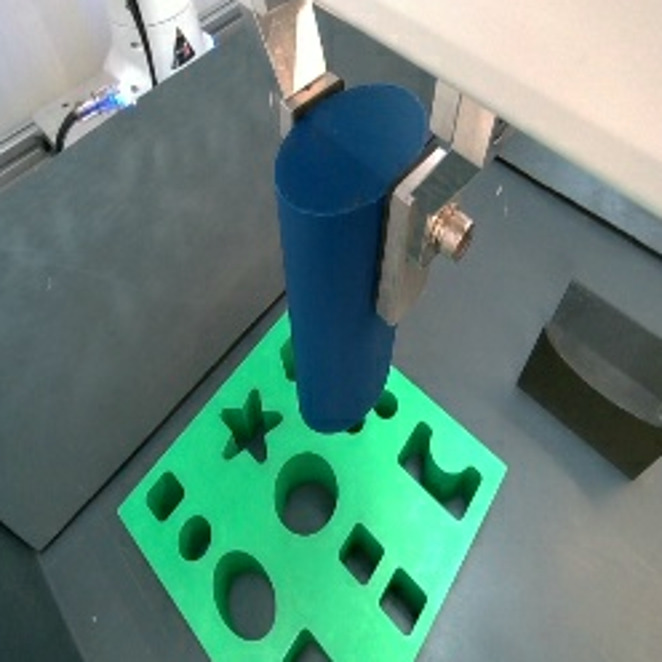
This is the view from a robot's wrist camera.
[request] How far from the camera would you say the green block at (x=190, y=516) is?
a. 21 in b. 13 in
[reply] b. 13 in
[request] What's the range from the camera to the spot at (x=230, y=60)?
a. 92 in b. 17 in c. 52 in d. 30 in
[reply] b. 17 in
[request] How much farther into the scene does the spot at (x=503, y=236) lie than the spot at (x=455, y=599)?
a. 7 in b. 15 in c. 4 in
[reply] a. 7 in
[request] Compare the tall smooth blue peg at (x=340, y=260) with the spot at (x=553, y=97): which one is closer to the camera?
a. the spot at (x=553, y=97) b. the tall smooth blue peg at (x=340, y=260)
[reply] a. the spot at (x=553, y=97)
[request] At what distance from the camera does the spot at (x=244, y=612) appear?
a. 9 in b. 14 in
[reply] b. 14 in
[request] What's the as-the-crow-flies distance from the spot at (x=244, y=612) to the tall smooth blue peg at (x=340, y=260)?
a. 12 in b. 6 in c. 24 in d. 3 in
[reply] a. 12 in
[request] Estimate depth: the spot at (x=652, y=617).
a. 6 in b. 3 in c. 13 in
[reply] c. 13 in
